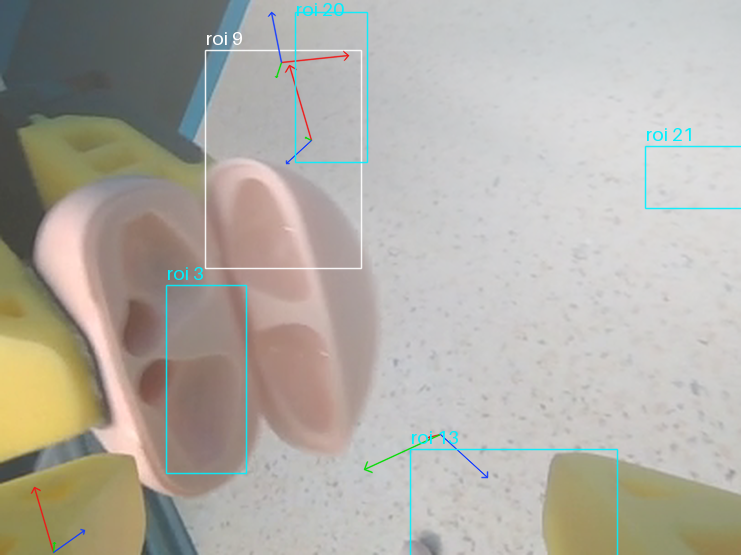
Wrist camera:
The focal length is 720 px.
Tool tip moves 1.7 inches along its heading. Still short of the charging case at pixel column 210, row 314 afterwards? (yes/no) No
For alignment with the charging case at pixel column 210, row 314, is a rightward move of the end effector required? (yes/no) No
